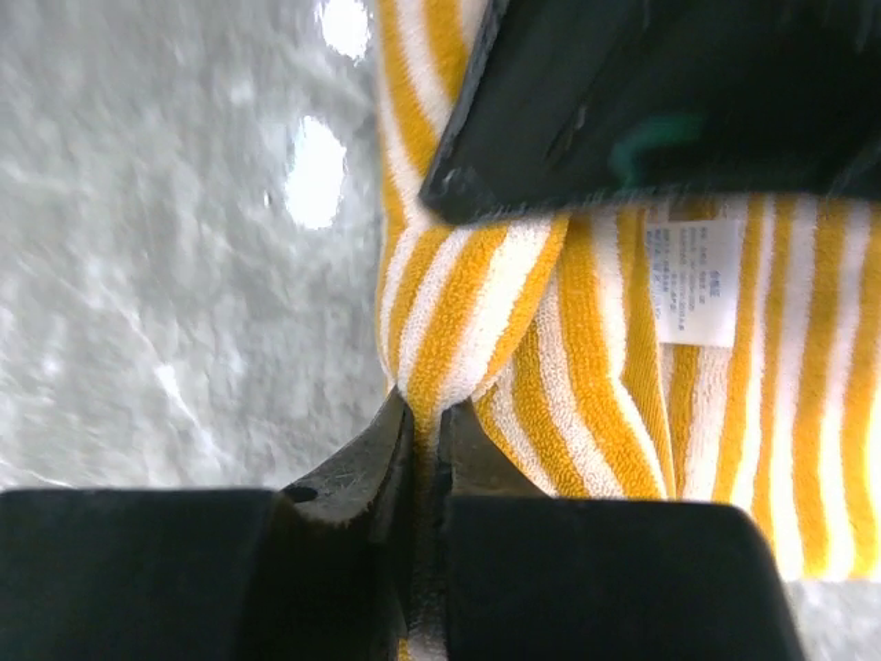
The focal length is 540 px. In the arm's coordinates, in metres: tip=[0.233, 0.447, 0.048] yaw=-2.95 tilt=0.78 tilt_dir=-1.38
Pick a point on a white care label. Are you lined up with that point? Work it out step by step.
White care label: pixel (695, 282)
Where the gripper would land if lowered vertically: (437, 372)
Error right in the image ≈ 0.083 m
Error up in the image ≈ 0.031 m
Image right, in the arm's axes = (cos(yaw), sin(yaw)) = (cos(-2.95), sin(-2.95)) = (-0.982, -0.190)
Image up, in the arm's axes = (-sin(yaw), cos(yaw)) = (0.190, -0.982)
Move = error right × image right + error up × image up = 0.083 × (-0.982, -0.190) + 0.031 × (0.190, -0.982) = (-0.076, -0.046) m
New position = tip + move = (0.233, 0.447) + (-0.076, -0.046) = (0.157, 0.401) m
Length of the move = √((-0.076)² + (-0.046)²) = 0.089 m
Lined up (within 0.02 m)? 0.089 ≥ 0.02, so no
